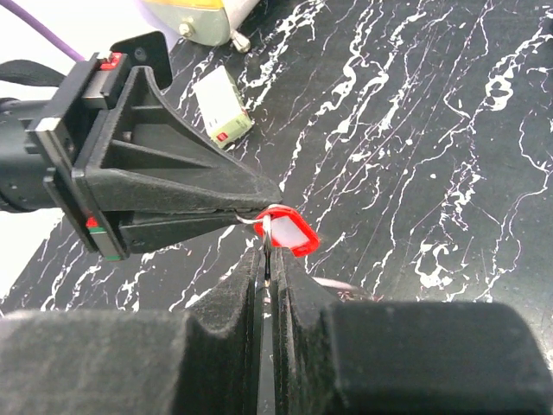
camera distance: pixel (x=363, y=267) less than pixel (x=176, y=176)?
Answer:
No.
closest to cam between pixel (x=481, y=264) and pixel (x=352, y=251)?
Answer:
Pixel (x=481, y=264).
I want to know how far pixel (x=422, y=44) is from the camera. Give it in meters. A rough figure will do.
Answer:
0.41 m.
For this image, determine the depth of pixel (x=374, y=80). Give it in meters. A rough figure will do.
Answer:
0.41 m.
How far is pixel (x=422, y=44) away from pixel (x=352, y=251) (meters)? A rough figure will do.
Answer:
0.27 m.
